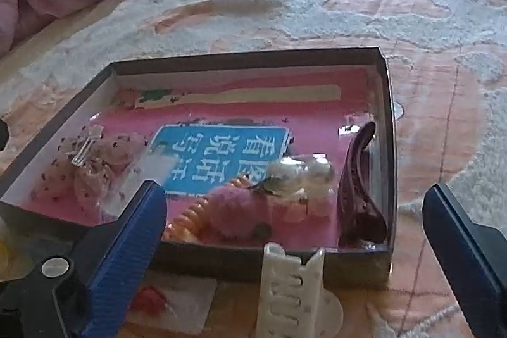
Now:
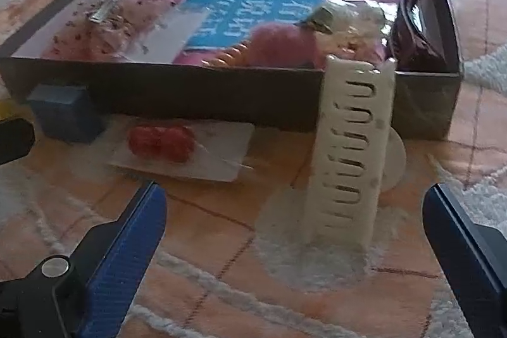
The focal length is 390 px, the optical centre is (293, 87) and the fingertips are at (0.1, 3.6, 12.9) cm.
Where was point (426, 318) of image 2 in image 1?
out of view
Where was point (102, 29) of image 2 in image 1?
[84, 172]
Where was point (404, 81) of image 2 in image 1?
[337, 258]
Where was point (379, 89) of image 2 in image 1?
[306, 281]
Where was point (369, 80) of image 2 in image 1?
[298, 273]
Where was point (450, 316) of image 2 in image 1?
out of view
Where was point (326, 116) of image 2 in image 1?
[265, 300]
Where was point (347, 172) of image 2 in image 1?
out of view
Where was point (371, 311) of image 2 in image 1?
out of view
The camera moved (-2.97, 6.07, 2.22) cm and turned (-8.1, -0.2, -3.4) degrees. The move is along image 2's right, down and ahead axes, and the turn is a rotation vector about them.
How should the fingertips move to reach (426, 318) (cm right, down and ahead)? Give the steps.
Same point in image 1: out of view, so can't triangulate
Estimated depth ≈ 11.1 cm
Right of the camera ≈ 4.6 cm
Down from the camera ≈ 7.9 cm
From the fingertips = (right, down, depth) − fingertips = (4.6, 7.9, 11.1) − (0.1, 3.6, 12.9) = (4.5, 4.3, -1.8) cm
Between the fingers? no
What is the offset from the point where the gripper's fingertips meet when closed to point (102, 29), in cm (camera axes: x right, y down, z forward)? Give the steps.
Same point in image 1: (84, 172)
Lens distortion: too large to triangulate
Estimated depth ≈ 25.2 cm
Right of the camera ≈ -13.6 cm
Down from the camera ≈ -4.1 cm
From the fingertips = (right, down, depth) − fingertips = (-13.6, -4.1, 25.2) − (0.1, 3.6, 12.9) = (-13.7, -7.7, 12.3) cm
Between the fingers? no
